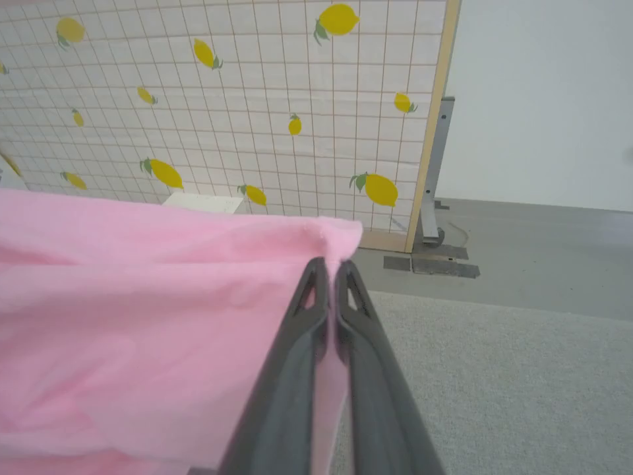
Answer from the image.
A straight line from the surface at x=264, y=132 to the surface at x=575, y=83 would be 28.3 inches long.
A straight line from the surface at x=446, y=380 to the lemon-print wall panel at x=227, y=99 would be 27.7 inches long.
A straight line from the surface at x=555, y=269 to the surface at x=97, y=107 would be 49.4 inches long.
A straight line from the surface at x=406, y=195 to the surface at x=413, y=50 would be 12.4 inches long.
